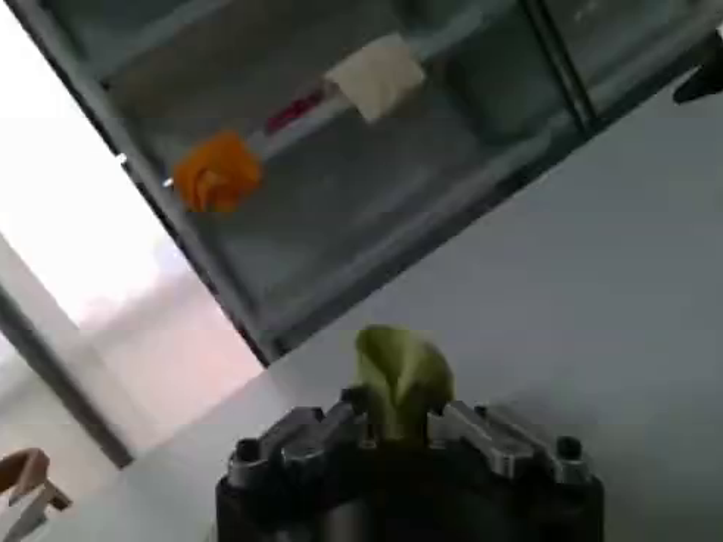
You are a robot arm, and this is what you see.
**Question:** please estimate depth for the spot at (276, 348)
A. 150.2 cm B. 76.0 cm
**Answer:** A. 150.2 cm

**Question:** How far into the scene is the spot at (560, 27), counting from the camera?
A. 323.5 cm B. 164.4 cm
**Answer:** B. 164.4 cm

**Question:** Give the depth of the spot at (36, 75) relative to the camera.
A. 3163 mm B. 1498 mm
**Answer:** B. 1498 mm

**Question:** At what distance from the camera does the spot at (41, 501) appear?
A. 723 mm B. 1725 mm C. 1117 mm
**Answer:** A. 723 mm

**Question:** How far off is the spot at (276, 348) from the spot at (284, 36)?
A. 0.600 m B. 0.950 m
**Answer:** B. 0.950 m

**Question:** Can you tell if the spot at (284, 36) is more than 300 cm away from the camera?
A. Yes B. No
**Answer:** B. No

